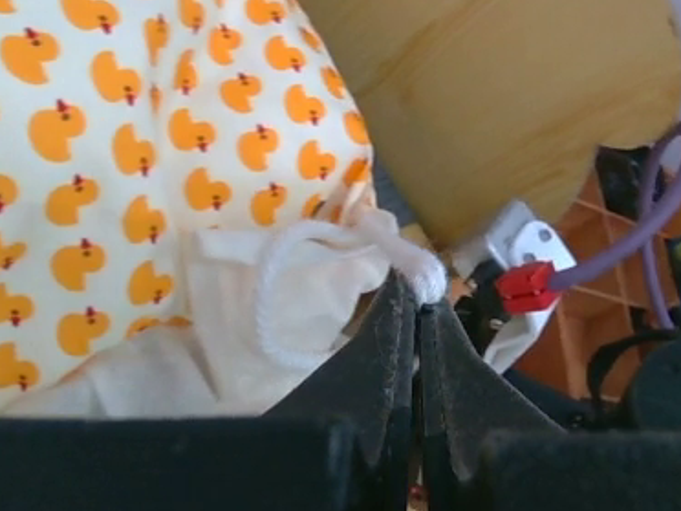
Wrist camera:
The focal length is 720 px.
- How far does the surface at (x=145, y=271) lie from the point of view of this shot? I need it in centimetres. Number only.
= 24.0
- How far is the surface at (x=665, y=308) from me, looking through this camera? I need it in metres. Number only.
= 0.557
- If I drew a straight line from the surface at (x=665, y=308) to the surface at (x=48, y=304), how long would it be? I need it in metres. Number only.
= 0.485
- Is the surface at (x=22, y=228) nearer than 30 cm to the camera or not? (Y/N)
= Y
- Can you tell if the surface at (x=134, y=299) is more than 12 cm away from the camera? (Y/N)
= Y
